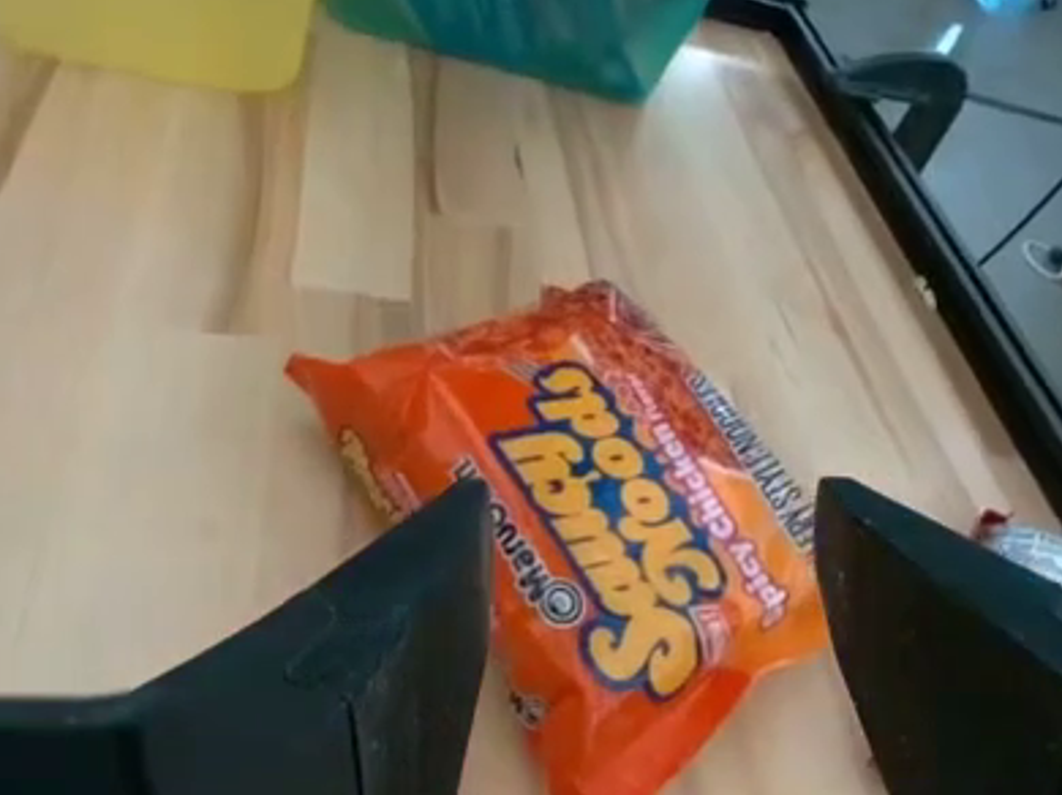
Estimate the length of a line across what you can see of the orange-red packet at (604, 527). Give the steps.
Actual size: about 12.2 cm
Edges: (483, 325), (720, 719)
Apparent size = sqrt((720 - 483)^2 + (719 - 325)^2) = 460 px
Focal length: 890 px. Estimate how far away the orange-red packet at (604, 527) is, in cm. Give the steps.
Distance = focal length * actual size / apparent size = 890 * 12.2 / 460 = 23.6 cm
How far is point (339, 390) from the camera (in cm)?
24.2
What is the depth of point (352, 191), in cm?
34.1
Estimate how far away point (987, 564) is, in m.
0.080
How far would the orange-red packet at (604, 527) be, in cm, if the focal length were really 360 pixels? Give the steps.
Distance = focal length * actual size / apparent size = 360 * 12.2 / 460 = 9.5 cm
